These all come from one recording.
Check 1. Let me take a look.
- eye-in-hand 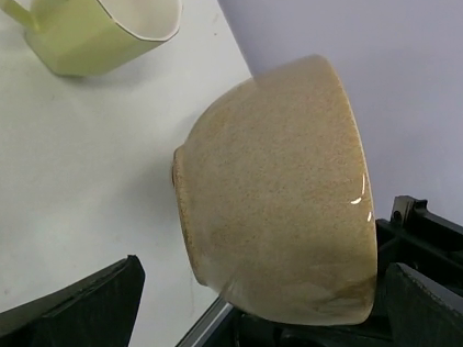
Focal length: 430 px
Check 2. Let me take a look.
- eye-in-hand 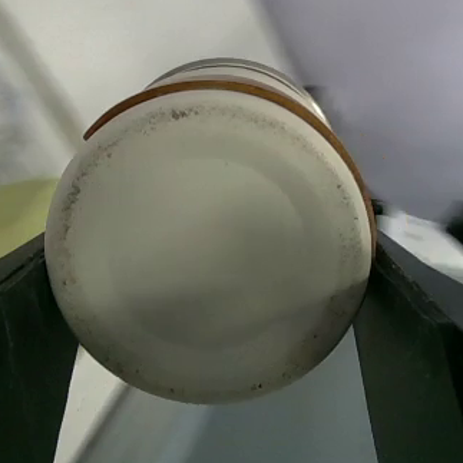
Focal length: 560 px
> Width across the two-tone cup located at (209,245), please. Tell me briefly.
About 64 mm.
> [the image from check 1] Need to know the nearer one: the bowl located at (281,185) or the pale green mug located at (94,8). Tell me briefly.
The bowl, it seems.
